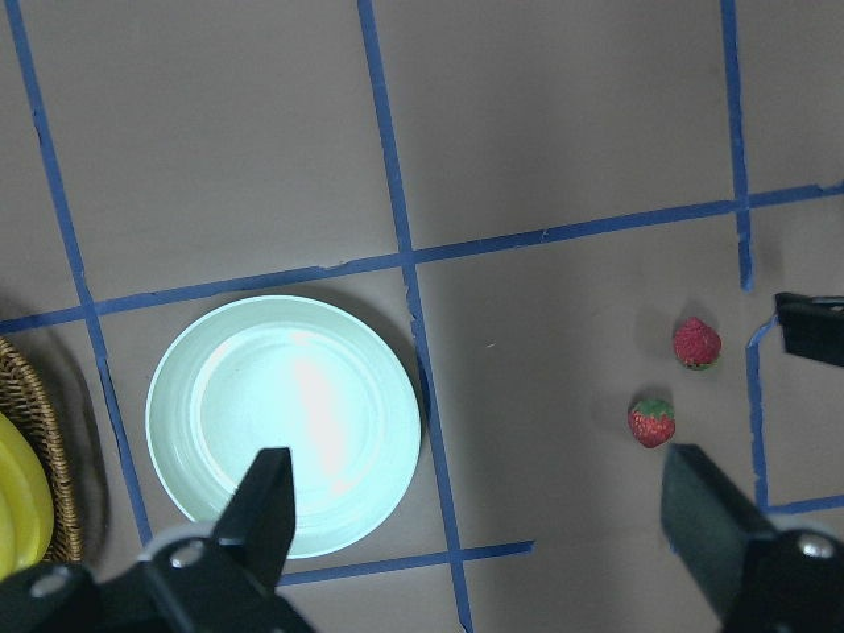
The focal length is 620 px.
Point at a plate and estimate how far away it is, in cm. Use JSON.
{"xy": [277, 369], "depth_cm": 45.4}
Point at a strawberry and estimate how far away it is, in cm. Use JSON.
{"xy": [649, 418], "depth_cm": 43.6}
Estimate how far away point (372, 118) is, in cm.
42.5
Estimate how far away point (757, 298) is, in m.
0.445
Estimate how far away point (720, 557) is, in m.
0.116
